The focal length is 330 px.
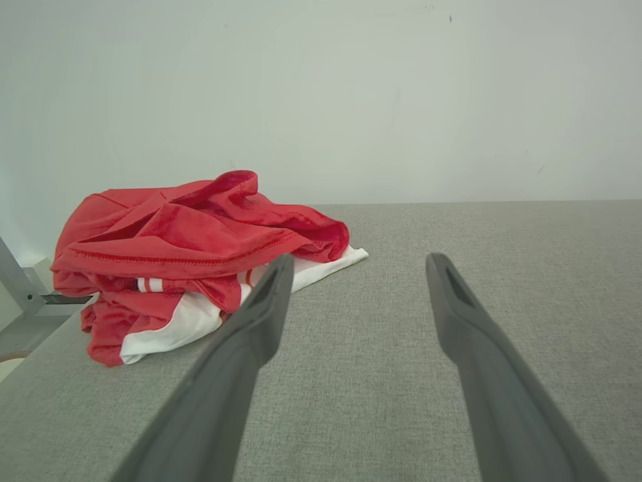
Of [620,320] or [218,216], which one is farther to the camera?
[218,216]

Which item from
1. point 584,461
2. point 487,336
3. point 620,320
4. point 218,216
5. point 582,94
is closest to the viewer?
point 584,461

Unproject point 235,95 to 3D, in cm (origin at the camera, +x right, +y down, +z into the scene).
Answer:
(-15.4, -26.4, 61.3)

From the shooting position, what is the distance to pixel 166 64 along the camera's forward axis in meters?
0.613

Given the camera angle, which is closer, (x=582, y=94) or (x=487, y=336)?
(x=487, y=336)

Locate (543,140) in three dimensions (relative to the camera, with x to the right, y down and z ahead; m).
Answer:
(0.401, -0.183, 0.541)

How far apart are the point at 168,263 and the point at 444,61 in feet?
1.714

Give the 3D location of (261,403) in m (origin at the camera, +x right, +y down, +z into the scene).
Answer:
(-0.039, 0.109, 0.215)

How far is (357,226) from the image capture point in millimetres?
407

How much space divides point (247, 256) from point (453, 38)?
19.40 inches

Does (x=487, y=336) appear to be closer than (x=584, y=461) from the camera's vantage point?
No

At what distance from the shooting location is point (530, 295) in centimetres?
25.3

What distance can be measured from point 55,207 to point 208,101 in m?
0.480

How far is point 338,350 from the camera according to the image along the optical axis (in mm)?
240

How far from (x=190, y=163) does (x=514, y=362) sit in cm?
71.6

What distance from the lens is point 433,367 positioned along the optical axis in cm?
21.3

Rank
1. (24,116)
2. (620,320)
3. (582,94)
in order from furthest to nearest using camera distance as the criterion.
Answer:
1. (24,116)
2. (582,94)
3. (620,320)

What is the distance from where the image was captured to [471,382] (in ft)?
0.229

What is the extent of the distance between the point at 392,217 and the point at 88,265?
32.0cm

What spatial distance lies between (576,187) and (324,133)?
19.35 inches

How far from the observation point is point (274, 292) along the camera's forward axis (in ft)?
0.298

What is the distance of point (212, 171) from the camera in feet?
2.251

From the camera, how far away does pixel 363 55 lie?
544mm
